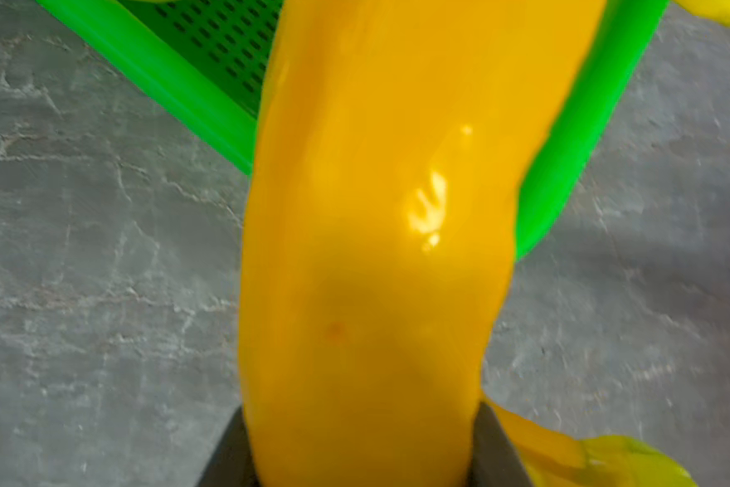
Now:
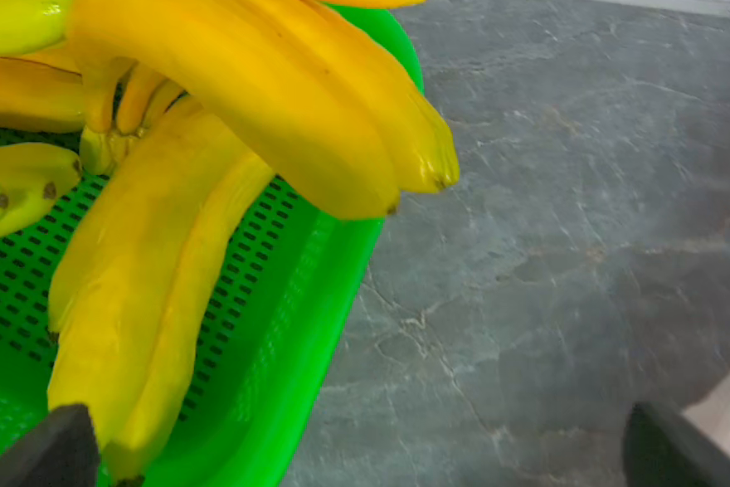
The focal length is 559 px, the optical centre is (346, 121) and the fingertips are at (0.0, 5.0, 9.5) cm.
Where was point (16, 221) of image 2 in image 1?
out of view
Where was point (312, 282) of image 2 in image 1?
[590, 61]
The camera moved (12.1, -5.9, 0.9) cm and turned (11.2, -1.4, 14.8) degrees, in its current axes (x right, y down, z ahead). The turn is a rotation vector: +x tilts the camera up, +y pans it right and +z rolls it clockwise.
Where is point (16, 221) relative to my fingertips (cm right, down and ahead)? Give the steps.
In image 1: out of view, so can't triangulate
Depth ≈ 25.0 cm
Right of the camera ≈ -14.8 cm
Down from the camera ≈ 4.2 cm
From the fingertips = (right, down, depth) - fingertips = (-14.8, 4.2, 25.0) - (0.0, 5.0, 9.5) = (-14.8, -0.8, 15.5) cm
If I closed now, would that point be between the fingertips? no
